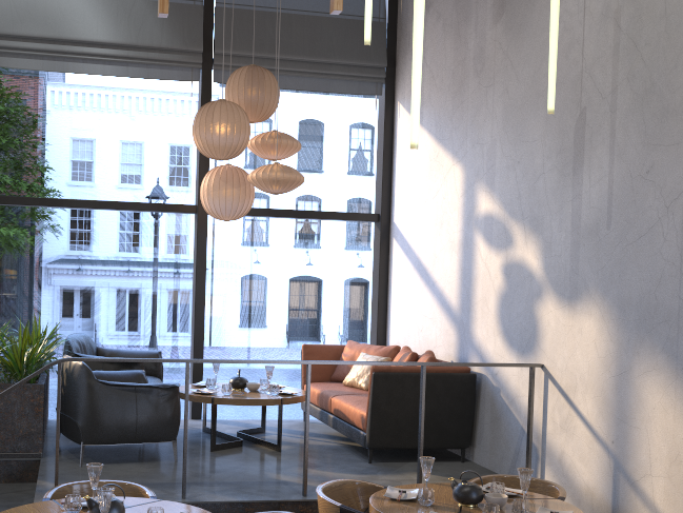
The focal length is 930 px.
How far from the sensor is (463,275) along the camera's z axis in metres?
7.56

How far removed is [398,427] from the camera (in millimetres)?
6974

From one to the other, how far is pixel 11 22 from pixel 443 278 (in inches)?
176

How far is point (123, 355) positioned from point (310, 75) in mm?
3219

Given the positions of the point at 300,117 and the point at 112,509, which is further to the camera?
the point at 300,117

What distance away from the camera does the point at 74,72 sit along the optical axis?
850 centimetres

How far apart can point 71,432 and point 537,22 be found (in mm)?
4323

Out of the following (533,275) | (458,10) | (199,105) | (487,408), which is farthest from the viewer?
(199,105)

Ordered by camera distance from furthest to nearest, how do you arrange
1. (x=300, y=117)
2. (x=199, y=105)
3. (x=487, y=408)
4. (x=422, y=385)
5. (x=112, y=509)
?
(x=300, y=117), (x=199, y=105), (x=487, y=408), (x=422, y=385), (x=112, y=509)

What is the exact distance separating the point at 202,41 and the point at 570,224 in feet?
14.1

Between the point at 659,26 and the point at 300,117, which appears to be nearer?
the point at 659,26

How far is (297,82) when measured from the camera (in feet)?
29.8

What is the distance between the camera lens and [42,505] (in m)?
4.43

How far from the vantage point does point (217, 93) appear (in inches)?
1040

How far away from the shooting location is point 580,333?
5.85 metres

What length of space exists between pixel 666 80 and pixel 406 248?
12.9 feet

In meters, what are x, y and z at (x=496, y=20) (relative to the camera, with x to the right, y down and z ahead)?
(1.15, -1.76, 7.21)

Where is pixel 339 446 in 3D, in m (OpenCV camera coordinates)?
(-0.02, 1.56, 7.65)

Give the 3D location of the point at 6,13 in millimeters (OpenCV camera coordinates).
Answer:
(-3008, -2187, 8299)

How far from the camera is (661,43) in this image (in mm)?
5224

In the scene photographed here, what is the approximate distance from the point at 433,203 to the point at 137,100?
18.8m

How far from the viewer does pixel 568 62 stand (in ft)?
20.2

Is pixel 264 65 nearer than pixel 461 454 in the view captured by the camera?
No
